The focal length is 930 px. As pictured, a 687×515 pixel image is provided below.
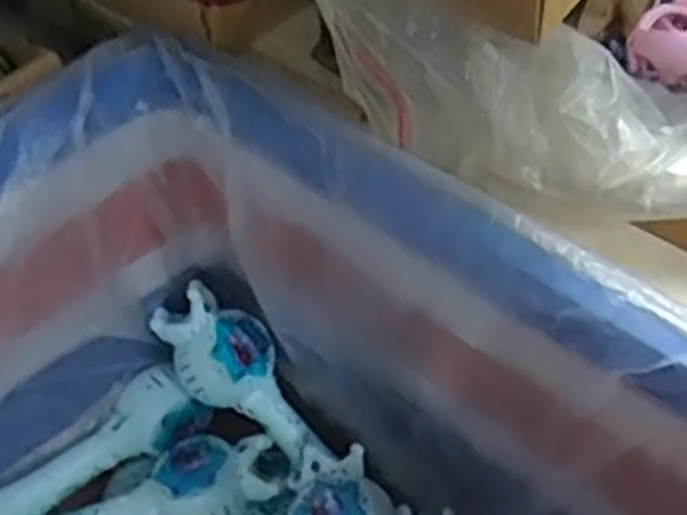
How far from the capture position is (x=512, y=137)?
0.509 metres

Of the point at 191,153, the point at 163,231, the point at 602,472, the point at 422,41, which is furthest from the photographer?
the point at 163,231

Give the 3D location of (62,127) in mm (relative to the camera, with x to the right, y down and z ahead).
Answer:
(-177, -83, 614)

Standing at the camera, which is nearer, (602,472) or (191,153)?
(602,472)

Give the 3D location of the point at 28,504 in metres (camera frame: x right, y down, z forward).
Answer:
(-0.244, 0.194, 0.757)

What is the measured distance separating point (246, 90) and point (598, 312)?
0.901 ft

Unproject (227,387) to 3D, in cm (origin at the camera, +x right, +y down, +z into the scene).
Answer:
(-9.2, 10.6, 76.8)

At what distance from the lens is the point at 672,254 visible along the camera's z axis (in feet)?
1.762

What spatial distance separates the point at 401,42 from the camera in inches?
19.70

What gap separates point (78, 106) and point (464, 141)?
0.259 metres

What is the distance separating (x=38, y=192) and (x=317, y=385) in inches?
11.21

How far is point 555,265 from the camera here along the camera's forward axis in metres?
0.497

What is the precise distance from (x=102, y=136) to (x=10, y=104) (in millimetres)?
66

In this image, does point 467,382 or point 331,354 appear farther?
point 331,354

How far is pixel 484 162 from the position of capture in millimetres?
530

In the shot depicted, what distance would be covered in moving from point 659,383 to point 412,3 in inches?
9.35

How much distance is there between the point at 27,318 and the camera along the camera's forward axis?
65.8 centimetres

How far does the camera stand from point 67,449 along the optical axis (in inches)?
30.55

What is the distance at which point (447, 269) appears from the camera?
553 mm

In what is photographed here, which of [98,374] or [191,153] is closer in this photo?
[191,153]

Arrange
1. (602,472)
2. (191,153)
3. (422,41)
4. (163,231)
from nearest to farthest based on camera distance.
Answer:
(422,41) → (602,472) → (191,153) → (163,231)

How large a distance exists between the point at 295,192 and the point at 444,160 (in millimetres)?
118

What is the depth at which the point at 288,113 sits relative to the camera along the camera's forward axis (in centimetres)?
59.7
